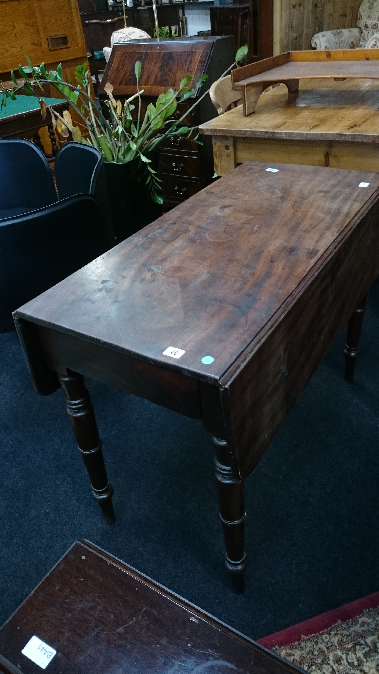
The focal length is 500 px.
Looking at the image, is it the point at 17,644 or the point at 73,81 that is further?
the point at 73,81

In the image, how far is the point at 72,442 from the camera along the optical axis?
63.8 inches

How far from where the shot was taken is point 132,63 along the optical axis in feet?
9.02

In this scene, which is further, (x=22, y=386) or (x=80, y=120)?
(x=80, y=120)

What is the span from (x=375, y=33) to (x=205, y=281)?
13.2 ft

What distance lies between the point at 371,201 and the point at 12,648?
1.11m

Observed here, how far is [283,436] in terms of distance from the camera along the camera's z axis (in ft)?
5.13

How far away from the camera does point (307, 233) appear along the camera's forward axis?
1056mm

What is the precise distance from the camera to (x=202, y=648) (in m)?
0.74

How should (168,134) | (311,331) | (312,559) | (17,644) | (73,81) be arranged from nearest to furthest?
(17,644), (311,331), (312,559), (168,134), (73,81)

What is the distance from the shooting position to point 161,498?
142 centimetres

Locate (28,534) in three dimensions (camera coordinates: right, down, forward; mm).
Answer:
(-437, 535, 1349)

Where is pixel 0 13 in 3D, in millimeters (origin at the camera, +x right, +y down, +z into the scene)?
(-1432, -2457, 3775)

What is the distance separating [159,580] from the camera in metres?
1.22

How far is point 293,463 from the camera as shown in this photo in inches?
58.2

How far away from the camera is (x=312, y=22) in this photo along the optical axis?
13.4ft

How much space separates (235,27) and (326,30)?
2.74 ft

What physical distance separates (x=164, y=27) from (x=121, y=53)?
927 millimetres

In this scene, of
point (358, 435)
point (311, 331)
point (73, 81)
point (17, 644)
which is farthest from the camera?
point (73, 81)

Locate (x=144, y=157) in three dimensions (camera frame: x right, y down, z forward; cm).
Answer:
(-16, -65, 179)

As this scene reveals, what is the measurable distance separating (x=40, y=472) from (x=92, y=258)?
0.67m

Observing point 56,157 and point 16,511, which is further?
point 56,157

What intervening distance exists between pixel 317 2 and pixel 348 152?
3375 mm
